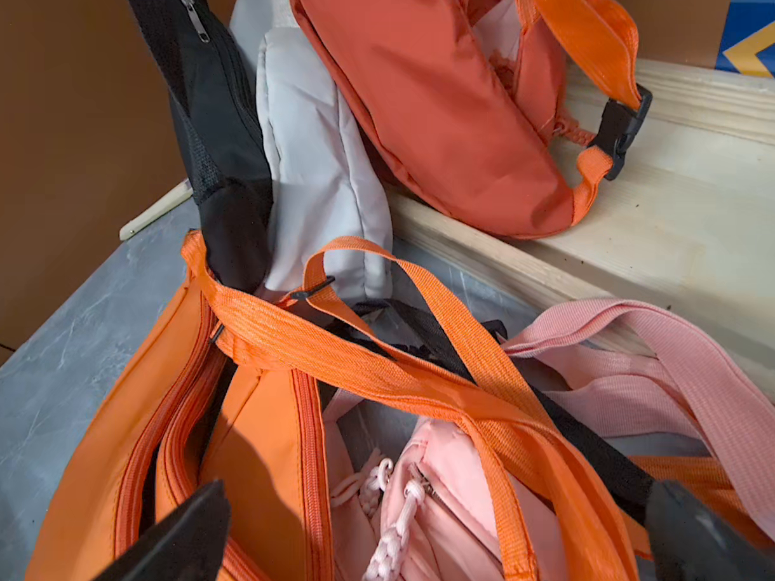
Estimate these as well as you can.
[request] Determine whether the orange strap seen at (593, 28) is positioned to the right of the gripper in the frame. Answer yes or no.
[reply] Yes.
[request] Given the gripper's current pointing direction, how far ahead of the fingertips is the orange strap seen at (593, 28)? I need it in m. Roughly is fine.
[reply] 0.24m.
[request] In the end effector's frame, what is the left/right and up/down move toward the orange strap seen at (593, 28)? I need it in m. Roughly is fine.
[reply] Right by 0.09m; up by 0.09m.
